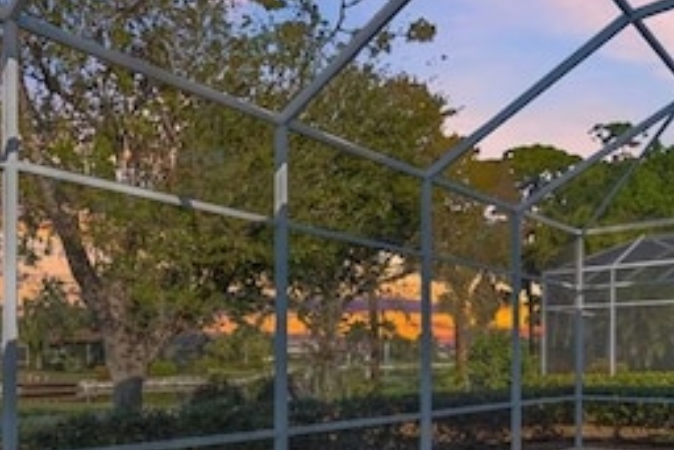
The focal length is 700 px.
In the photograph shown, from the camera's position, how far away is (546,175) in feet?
76.0

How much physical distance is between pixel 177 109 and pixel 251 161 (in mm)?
732

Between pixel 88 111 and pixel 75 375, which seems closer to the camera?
pixel 75 375

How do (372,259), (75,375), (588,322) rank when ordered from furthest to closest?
(588,322) → (372,259) → (75,375)

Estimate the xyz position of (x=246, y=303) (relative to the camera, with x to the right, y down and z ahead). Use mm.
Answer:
(-802, 701, 5986)

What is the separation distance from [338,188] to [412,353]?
1832 millimetres

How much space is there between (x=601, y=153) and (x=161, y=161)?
183 inches

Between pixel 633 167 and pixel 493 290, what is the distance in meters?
2.14

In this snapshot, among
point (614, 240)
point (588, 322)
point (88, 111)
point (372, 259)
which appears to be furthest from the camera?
point (614, 240)

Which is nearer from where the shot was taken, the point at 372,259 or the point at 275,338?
the point at 275,338

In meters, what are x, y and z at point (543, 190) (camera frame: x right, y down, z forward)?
(2.15, -0.28, 7.98)

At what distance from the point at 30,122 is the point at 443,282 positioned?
16.5 feet

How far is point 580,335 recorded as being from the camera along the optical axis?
32.0 ft

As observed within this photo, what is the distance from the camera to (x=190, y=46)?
6603 millimetres

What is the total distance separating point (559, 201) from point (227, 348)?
733 inches

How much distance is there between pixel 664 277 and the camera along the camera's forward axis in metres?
10.7

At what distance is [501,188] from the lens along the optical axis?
53.1 ft

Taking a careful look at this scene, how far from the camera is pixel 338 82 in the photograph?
7.62 meters

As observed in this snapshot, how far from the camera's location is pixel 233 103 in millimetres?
4745

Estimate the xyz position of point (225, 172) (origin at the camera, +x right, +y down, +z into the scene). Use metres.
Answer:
(-0.95, -0.40, 5.93)

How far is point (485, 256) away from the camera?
473 inches

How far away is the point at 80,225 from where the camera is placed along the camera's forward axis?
5.21m

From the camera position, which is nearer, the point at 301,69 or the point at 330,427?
the point at 330,427
